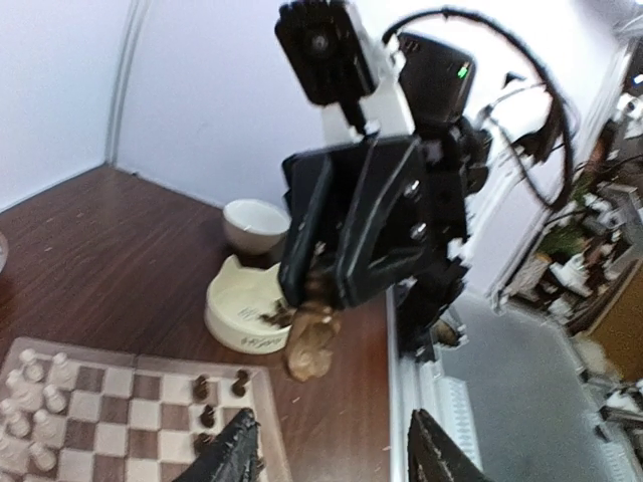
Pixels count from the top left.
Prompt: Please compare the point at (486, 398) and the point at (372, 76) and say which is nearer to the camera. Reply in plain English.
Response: The point at (372, 76) is in front.

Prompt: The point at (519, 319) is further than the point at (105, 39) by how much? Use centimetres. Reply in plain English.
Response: It's 21 cm farther away.

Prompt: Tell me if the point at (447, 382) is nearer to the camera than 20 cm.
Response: no

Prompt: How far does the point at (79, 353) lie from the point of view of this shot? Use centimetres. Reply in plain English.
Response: It's roughly 27 cm from the lens.

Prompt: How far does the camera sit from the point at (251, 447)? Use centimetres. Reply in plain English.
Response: Maybe 8 cm.

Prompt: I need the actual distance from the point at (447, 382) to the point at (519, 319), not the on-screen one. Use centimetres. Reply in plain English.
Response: Around 39 cm.

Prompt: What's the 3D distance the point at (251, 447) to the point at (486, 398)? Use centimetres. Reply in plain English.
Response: Somewhere around 49 cm.

